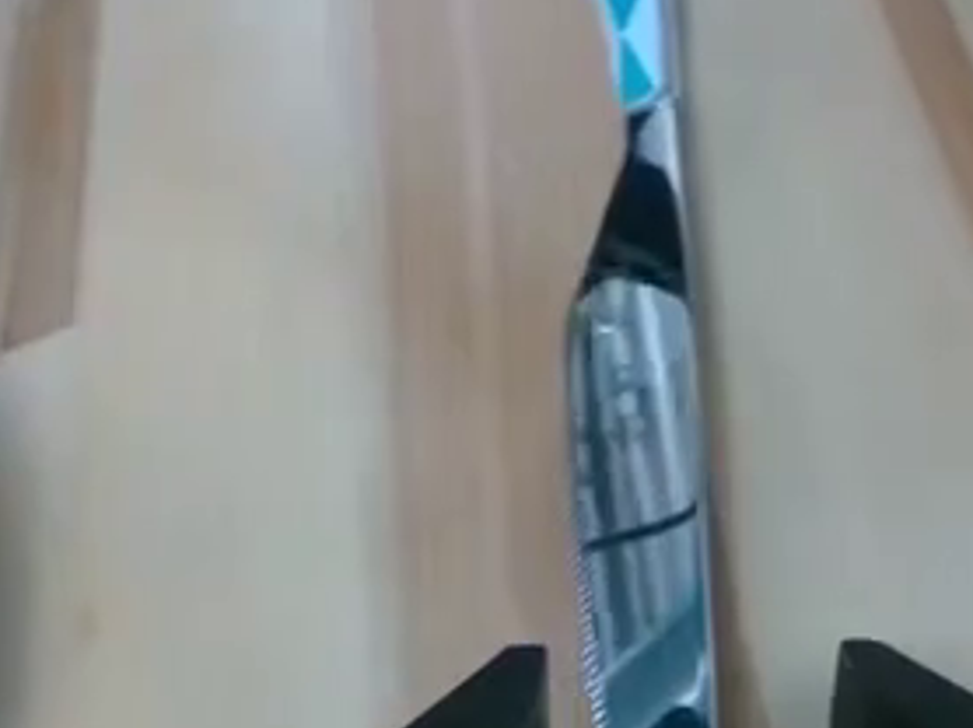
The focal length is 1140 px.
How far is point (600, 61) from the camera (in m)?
0.171
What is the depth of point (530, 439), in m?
0.144
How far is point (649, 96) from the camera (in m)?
0.160
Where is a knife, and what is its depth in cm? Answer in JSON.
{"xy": [635, 523], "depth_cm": 12.4}
